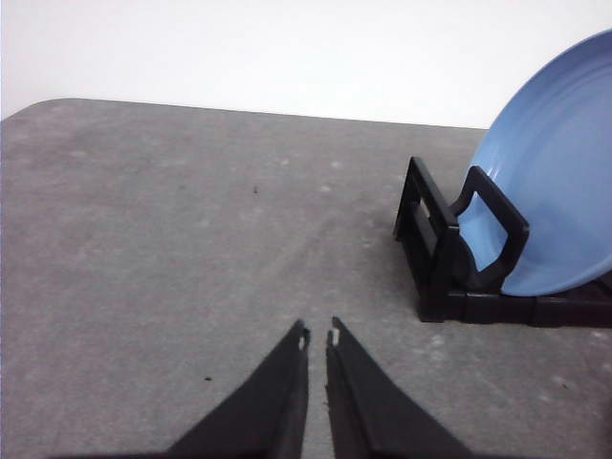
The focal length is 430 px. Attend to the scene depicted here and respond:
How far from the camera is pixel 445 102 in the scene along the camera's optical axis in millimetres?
696

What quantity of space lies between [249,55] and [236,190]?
295mm

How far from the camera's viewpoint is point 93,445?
0.21m

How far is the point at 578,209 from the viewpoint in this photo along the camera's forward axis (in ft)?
1.01

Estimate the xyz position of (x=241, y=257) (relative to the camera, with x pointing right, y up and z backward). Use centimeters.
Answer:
(-6.4, -2.4, -35.9)

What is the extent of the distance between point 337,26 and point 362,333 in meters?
0.50

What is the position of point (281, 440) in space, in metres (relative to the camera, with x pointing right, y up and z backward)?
(-0.006, -0.036, -0.073)

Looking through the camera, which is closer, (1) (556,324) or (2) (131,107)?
(1) (556,324)

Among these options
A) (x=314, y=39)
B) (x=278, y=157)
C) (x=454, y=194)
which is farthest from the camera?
(x=314, y=39)

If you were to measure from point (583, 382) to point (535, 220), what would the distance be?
0.403 feet

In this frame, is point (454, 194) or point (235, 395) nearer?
point (235, 395)

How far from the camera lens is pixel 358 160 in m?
0.56

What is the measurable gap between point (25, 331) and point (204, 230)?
155 millimetres

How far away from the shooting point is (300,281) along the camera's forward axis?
0.34m

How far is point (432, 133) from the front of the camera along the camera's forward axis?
2.243 feet

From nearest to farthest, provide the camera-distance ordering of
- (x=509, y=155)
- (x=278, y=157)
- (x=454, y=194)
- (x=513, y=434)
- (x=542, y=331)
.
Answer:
(x=513, y=434), (x=542, y=331), (x=509, y=155), (x=454, y=194), (x=278, y=157)

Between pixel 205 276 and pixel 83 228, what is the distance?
0.13m

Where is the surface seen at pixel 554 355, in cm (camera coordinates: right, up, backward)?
(15.9, -8.5, -29.5)

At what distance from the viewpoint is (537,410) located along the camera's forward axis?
255mm

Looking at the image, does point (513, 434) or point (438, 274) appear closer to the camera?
point (513, 434)

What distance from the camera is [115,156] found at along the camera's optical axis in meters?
0.51

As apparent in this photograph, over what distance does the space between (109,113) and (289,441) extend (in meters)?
0.66

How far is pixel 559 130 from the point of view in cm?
35.8
